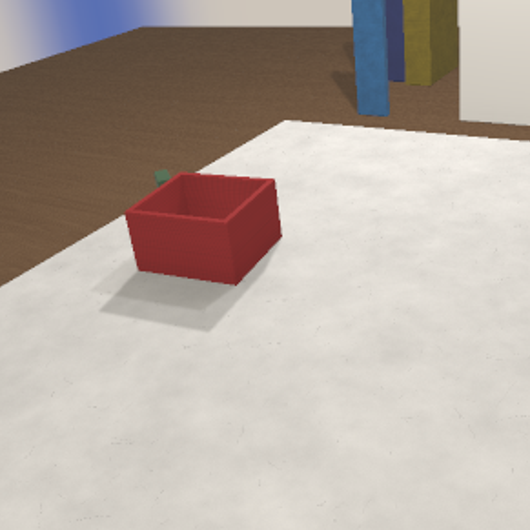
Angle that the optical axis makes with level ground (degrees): 29 degrees
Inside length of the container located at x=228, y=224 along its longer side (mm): 123mm
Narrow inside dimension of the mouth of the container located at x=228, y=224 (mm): 108mm
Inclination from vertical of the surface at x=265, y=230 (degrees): 0 degrees
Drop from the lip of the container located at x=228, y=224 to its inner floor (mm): 72mm
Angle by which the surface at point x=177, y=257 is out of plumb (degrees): 0 degrees
